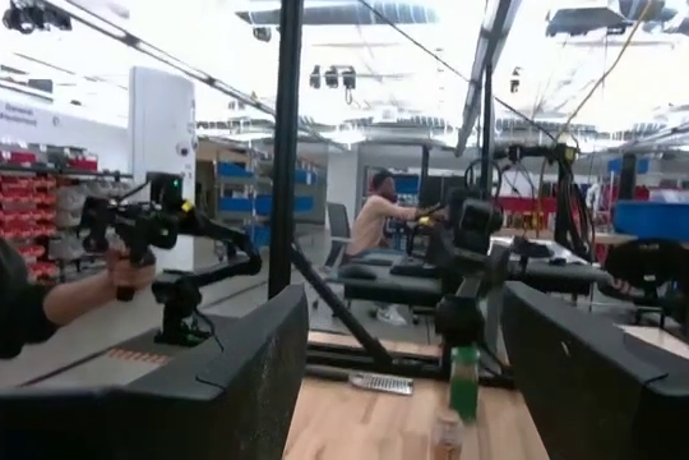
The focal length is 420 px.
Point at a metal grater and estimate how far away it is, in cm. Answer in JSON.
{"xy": [377, 382], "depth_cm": 75.8}
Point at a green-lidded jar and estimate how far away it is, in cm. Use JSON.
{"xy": [465, 353], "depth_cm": 64.5}
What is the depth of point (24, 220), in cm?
353.9
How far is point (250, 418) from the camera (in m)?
0.067
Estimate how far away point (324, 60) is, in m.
4.752
